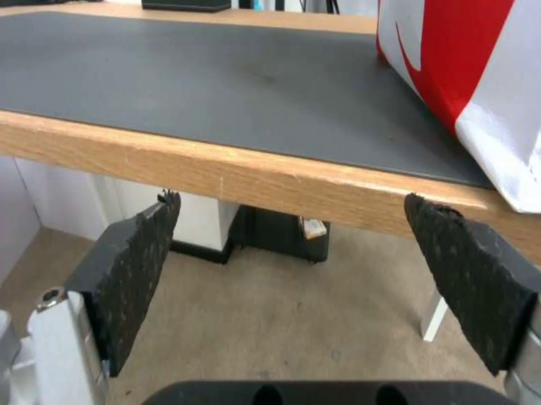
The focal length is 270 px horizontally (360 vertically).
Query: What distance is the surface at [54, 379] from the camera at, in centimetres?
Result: ~6.1 cm
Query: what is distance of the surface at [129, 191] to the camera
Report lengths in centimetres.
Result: ~119.3 cm
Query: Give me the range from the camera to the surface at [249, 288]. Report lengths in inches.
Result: ~44.1 in
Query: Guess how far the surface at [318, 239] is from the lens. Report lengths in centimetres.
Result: ~123.3 cm
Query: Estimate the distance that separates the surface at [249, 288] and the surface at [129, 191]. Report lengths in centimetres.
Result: ~61.3 cm
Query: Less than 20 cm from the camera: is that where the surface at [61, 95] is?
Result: no
